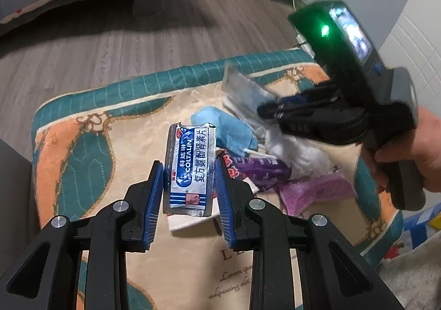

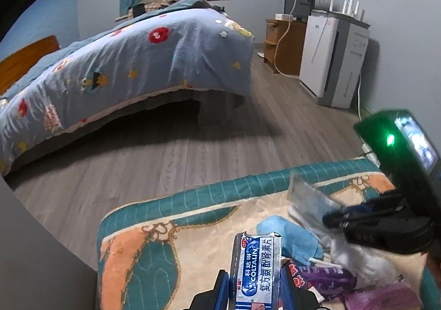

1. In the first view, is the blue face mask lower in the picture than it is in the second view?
no
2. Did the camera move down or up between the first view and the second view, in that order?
up
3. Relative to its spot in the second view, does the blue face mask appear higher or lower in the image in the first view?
higher
